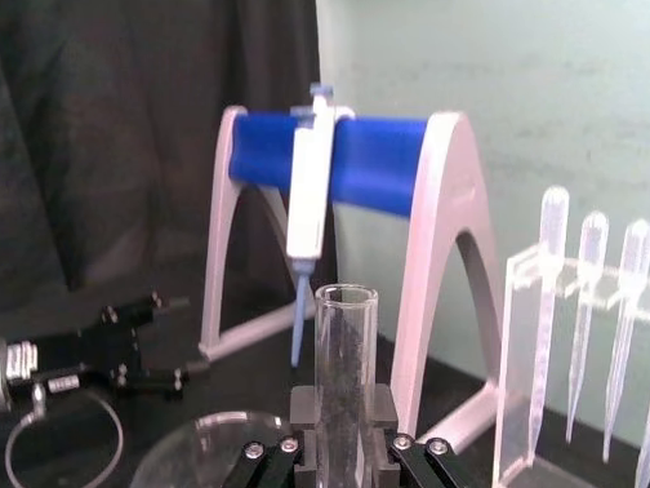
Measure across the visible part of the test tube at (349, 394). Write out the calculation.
Physical span ≈ 1.6 cm
Endpoints: (314, 394), (372, 395)
Apparent span = √((372 - 314)² + (395 - 394)²) = 58 px
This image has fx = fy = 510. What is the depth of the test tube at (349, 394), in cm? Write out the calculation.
Depth = focal length · physical span / apparent span = 510 · 1.6 / 58 = 14.1 cm
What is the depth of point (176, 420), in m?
0.498
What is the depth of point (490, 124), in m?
0.736
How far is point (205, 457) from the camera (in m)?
0.306
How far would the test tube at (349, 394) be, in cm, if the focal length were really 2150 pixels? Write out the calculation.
Depth = focal length · physical span / apparent span = 2150 · 1.6 / 58 = 59.3 cm
